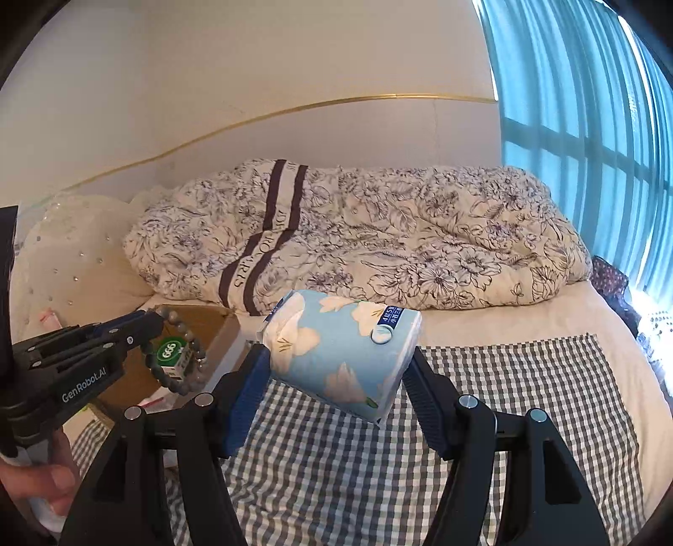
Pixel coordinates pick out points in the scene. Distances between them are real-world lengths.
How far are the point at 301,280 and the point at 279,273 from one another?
0.260 feet

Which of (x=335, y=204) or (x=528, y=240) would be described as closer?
(x=528, y=240)

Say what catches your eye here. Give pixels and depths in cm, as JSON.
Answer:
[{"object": "bed", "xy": [525, 311], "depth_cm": 48.3}, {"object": "wrapped toilet roll", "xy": [340, 348], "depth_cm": 10.4}]

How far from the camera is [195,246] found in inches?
32.63

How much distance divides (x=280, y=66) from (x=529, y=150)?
1.396 m

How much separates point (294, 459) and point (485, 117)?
1449 millimetres

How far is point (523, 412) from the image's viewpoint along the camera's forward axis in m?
0.291

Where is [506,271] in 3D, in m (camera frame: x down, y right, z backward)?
(-0.023, 0.388, -0.500)

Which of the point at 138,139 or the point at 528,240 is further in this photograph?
the point at 138,139

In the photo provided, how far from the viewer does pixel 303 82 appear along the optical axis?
3.331 ft

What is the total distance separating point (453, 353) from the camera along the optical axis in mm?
432

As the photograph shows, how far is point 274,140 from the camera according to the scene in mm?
1196

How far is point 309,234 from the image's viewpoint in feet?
2.803

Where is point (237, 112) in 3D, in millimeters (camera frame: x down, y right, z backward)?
(-945, -553, -1146)

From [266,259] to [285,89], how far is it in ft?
3.205

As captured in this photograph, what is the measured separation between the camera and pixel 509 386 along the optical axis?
1.120ft

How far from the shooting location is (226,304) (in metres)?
0.681
